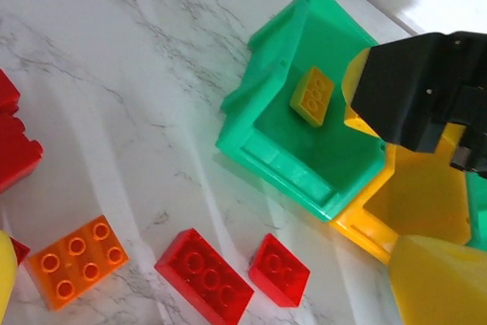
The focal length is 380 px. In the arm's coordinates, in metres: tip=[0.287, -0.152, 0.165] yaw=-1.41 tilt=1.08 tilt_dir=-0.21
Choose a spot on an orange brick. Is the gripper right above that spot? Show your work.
Orange brick: at (69, 267)
Where the gripper would land: (61, 282)
Error right in the picture ≈ 0.003 m
Error up in the picture ≈ 0.008 m
Picture right, in the arm's axes = (cos(yaw), sin(yaw)) = (cos(-1.41), sin(-1.41)) = (0.160, -0.987)
Picture up, in the arm's axes = (-sin(yaw), cos(yaw)) = (0.987, 0.160)
Move = error right · picture right + error up · picture up = 0.003 · (0.160, -0.987) + 0.008 · (0.987, 0.160) = (0.008, -0.002) m
Target = tip + move = (0.287, -0.152) + (0.008, -0.002) = (0.295, -0.154) m
Length of the move = √(0.008² + (-0.002)²) = 0.008 m
Lined up (within 0.02 m)? 0.008 < 0.02, so yes
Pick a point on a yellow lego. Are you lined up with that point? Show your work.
Yellow lego: at (310, 98)
Where the gripper would land: (61, 282)
Error right in the picture ≈ 0.207 m
Error up in the picture ≈ 0.179 m
Picture right, in the arm's axes = (cos(yaw), sin(yaw)) = (cos(-1.41), sin(-1.41)) = (0.160, -0.987)
Picture up, in the arm's axes = (-sin(yaw), cos(yaw)) = (0.987, 0.160)
Move = error right · picture right + error up · picture up = 0.207 · (0.160, -0.987) + 0.179 · (0.987, 0.160) = (0.210, -0.176) m
Target = tip + move = (0.287, -0.152) + (0.210, -0.176) = (0.497, -0.328) m
Length of the move = √(0.210² + (-0.176)²) = 0.274 m
Lined up (within 0.02 m)? 0.274 ≥ 0.02, so no
